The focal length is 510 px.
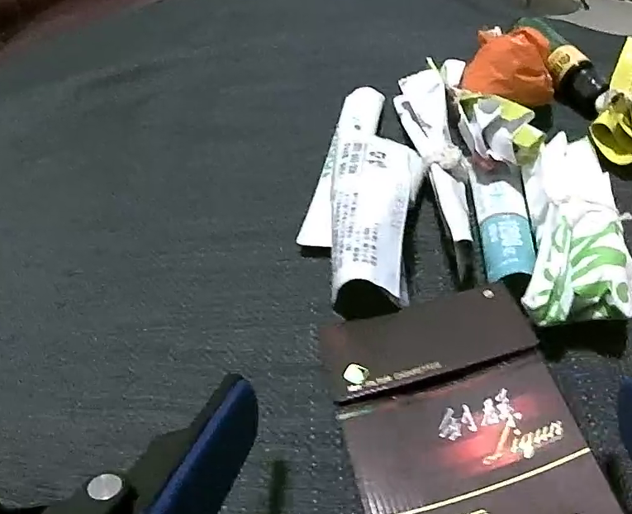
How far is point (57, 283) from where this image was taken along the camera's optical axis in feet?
0.68

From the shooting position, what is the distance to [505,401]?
0.12 metres

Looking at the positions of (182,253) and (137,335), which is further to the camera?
(182,253)

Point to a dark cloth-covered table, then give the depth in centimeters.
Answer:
(67, 208), 24.1 centimeters

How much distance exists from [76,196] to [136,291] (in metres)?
0.09

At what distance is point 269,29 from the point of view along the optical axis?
37.9 centimetres

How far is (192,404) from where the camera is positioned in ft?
0.51

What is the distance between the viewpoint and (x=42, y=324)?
19.3cm

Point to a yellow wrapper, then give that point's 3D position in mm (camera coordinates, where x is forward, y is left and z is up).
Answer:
(624, 101), at (189, -134, 71)

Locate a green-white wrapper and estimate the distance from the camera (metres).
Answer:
(579, 242), 0.142 metres

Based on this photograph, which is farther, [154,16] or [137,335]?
[154,16]

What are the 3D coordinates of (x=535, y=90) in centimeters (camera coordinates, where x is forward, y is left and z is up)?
(20.4, -9.5, 7.5)

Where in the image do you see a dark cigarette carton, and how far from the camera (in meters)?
(481,473), 0.103 meters

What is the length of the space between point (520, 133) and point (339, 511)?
0.468ft

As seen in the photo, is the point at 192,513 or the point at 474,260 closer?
the point at 192,513

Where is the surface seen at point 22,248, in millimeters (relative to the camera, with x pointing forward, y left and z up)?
(229, 151, 4)

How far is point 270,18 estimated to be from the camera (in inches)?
15.75

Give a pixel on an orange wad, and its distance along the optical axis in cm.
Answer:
(510,65), 20.1 cm

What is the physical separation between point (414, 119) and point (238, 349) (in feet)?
0.43

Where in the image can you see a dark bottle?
(570,68)

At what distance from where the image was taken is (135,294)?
19.3 cm

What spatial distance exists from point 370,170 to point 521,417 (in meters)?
0.10

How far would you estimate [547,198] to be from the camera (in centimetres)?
15.8
